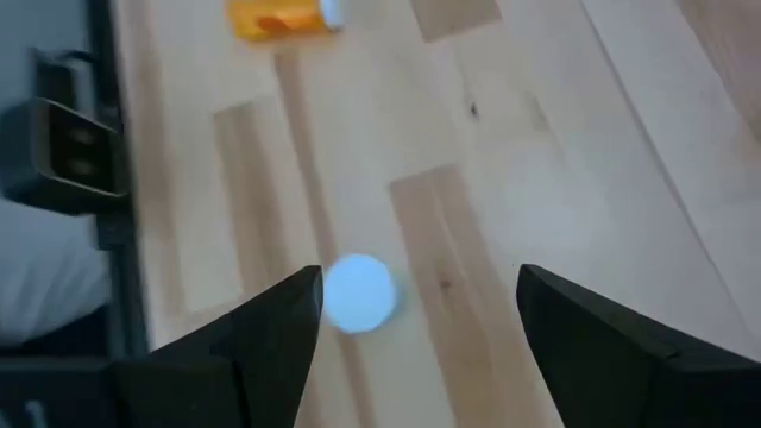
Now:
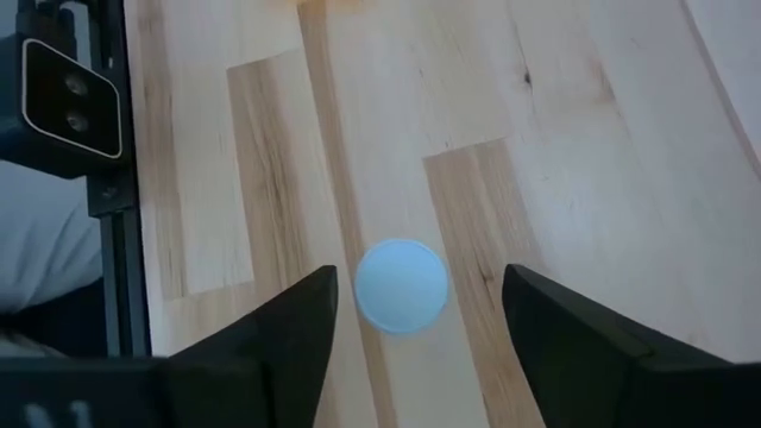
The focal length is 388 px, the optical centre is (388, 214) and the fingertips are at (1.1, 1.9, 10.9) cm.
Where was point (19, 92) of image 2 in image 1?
[28, 145]
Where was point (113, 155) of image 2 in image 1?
[118, 193]
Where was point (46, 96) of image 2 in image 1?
[56, 147]
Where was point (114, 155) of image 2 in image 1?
[119, 193]
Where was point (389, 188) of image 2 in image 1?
[359, 209]
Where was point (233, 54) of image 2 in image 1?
[218, 99]
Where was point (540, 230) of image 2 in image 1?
[490, 240]
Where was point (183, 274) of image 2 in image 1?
[182, 293]
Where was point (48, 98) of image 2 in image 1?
[56, 148]
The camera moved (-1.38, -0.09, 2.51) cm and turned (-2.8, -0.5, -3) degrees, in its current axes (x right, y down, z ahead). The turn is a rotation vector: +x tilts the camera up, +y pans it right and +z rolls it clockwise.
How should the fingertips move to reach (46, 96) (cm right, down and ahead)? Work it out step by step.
In image 1: (56, 147)
Lens distortion: small, but there's too little parallax to triangulate reliably
Depth ≈ 16.0 cm
Right of the camera = (x - centre x) * depth / focal length = (46 - 388) * 16.0 / 388 = -14.1 cm
Down from the camera = (y - centre y) * depth / focal length = (96 - 214) * 16.0 / 388 = -4.9 cm
From the fingertips = (right, down, depth) - fingertips = (-14.1, -4.9, 16.0) - (1.1, 1.9, 10.9) = (-15.2, -6.8, 5.1) cm
Is that point where the fingertips would close? no
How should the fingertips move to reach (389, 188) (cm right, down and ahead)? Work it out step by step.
In image 1: (359, 209)
Lens distortion: small
Corrected for the turn = (359, 209) rotated by (2.8, 0.5, 3) degrees = (363, 189)
Disparity in x = 363 - 389 = -26 px
Pixels from centre = 363 - 388 = -25 px
Depth = (focal length * move right - pixels from centre * move ahead) / disparity = (388 * (-1.38) - (-25) * 2.51) / (-26) = (-535.44 - (-62.75)) / (-26) = -472.69 / (-26) = 18.2 cm
Right of the camera = (x - centre x) * depth / focal length = (389 - 388) * 18.2 / 388 = 0.0 cm
Down from the camera = (y - centre y) * depth / focal length = (188 - 214) * 18.2 / 388 = -1.2 cm
From the fingertips = (right, down, depth) - fingertips = (0.0, -1.2, 18.2) - (1.1, 1.9, 10.9) = (-1.1, -3.1, 7.3) cm
Is that point where the fingertips would close? no
